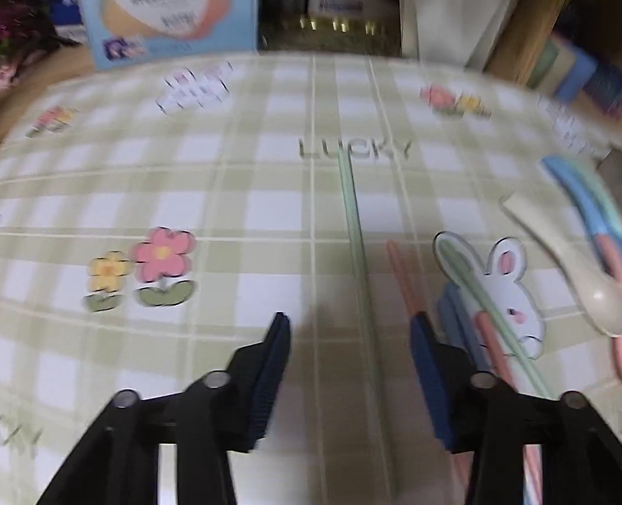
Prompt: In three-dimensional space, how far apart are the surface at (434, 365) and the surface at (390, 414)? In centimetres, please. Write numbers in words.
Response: Seven centimetres.

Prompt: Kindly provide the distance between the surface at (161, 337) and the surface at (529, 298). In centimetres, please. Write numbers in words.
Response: Twenty-two centimetres.

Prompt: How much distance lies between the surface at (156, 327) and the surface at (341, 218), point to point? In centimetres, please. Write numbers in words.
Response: Thirteen centimetres.

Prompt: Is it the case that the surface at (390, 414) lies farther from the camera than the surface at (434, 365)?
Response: Yes.

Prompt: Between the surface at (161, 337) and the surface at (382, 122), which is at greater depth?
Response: The surface at (382, 122).

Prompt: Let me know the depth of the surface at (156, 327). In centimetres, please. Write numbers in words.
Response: Sixteen centimetres.

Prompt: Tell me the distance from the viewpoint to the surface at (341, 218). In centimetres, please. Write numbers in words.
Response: Twenty centimetres.

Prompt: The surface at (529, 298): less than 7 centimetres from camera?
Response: No.

